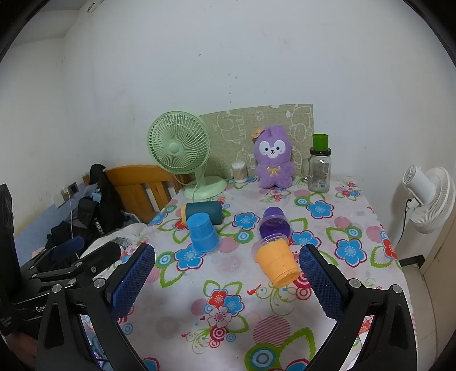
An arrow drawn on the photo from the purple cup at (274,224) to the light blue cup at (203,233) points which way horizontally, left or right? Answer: left
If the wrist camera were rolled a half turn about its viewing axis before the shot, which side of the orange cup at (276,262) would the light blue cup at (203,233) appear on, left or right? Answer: right
